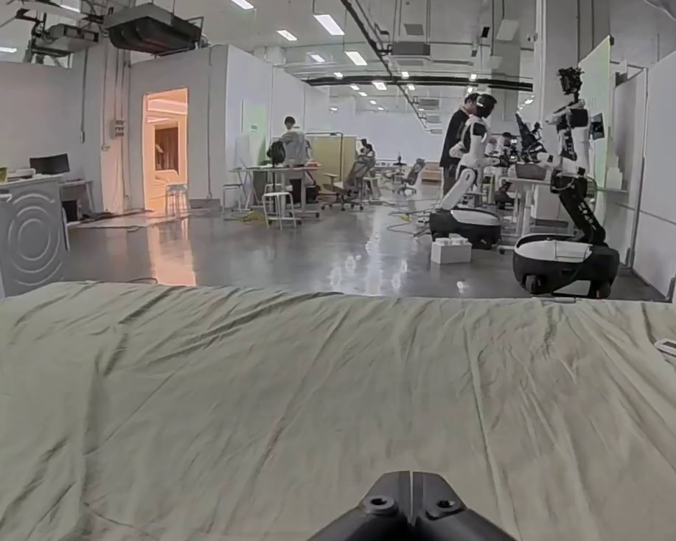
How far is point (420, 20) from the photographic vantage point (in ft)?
22.566

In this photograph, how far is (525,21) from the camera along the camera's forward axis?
5825 millimetres

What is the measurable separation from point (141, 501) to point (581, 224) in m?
2.816

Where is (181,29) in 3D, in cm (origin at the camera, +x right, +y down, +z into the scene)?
(-286.3, -416.6, 631.9)

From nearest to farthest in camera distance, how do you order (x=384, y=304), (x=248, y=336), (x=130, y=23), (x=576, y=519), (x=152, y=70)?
(x=576, y=519), (x=248, y=336), (x=384, y=304), (x=130, y=23), (x=152, y=70)

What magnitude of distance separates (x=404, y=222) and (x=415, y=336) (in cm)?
478.2

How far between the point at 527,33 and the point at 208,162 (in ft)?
19.396

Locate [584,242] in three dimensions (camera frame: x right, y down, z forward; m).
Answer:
(1.620, -0.211, 2.445)

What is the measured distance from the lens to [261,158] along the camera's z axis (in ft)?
24.386

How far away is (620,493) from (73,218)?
811.4cm

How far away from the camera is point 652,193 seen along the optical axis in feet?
8.177

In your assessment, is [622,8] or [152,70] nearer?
[622,8]

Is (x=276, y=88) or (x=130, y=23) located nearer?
(x=130, y=23)

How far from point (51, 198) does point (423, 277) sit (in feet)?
9.011

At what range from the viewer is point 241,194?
7082mm

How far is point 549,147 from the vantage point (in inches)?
94.31

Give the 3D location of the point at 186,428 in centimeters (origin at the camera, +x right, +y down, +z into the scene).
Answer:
(-20.4, 20.0, 50.5)

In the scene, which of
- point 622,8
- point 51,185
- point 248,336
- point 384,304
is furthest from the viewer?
point 622,8

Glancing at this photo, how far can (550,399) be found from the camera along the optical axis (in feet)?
1.737

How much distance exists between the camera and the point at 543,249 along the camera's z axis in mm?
2460

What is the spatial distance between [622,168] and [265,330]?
370.6cm

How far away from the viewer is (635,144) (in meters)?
2.843

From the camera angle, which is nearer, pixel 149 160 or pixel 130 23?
pixel 130 23
